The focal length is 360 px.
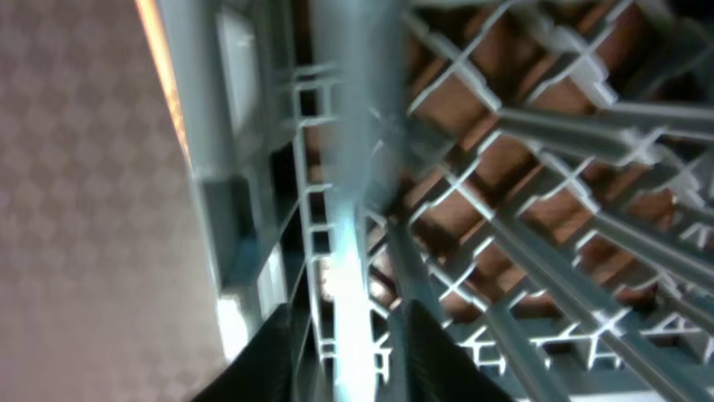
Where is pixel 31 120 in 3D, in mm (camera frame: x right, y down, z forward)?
(-154, -38, 172)

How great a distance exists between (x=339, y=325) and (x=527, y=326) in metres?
0.112

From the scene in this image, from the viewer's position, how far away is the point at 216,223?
0.305 ft

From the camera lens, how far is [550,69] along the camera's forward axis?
16.4 cm

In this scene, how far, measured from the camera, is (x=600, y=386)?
20.0 centimetres

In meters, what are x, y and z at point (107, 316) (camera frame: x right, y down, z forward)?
(-0.141, 0.067, 0.205)

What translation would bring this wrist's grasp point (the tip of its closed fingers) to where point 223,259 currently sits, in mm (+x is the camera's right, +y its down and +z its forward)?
(-34, -19, 1)

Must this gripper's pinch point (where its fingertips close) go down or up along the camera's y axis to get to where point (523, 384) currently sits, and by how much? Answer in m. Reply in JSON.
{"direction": "down", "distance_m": 0.046}

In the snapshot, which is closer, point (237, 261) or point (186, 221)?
point (237, 261)

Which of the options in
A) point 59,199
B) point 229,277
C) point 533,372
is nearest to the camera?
point 229,277

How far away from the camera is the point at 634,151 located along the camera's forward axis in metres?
0.091

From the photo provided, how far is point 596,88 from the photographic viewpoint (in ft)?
0.533

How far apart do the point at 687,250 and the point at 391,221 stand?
0.118 m

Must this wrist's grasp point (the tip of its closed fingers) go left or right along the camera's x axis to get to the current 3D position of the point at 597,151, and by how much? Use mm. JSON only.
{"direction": "right", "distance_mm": 69}

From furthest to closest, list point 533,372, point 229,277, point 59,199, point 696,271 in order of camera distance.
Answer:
1. point 59,199
2. point 533,372
3. point 696,271
4. point 229,277

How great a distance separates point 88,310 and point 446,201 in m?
0.209

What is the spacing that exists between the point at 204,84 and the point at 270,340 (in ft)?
0.189

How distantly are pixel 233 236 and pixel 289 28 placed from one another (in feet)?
0.331

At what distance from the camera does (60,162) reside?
0.179 metres

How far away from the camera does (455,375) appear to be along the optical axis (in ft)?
0.206

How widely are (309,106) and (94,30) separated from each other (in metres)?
0.102

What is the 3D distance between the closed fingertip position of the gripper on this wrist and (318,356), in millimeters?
118

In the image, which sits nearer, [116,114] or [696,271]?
[696,271]

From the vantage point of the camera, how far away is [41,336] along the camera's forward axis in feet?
0.682

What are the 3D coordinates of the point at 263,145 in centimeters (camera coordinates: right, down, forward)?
(-3.0, -1.8, 12.0)

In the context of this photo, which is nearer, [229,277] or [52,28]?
[229,277]

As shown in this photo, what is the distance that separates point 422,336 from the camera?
78 millimetres
